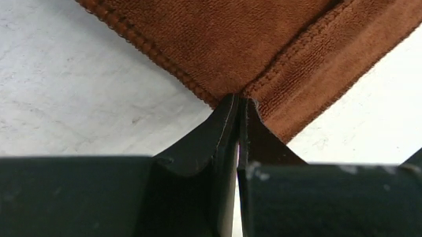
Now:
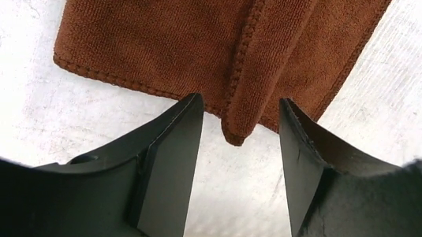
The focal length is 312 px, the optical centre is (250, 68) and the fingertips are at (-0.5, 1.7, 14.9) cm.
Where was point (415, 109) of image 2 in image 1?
[355, 146]
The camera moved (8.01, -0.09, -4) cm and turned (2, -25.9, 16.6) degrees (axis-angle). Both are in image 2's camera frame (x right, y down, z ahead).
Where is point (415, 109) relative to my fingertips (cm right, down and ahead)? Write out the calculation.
Same point in image 1: (355, 146)
Lens distortion: small
Corrected for the turn = (355, 146) rotated by (-2, 25.9, -16.6) degrees = (587, 116)
Disparity in x = 587 − 415 = 172 px
Pixels from centre = 587 − 250 = 337 px
Depth = (focal length × move right − pixels from centre × move ahead) / disparity = (312 × 8.01 − 337 × (-4)) / 172 = (2499.12 − (-1348)) / 172 = 3847.12 / 172 = 22.4 cm
Right of the camera ≈ 12.0 cm
Down from the camera ≈ 3.0 cm
From the fingertips = (right, down, depth) − fingertips = (12.0, 3.0, 22.4) − (-0.5, 1.7, 14.9) = (12.5, 1.3, 7.5) cm
Between the fingers? no
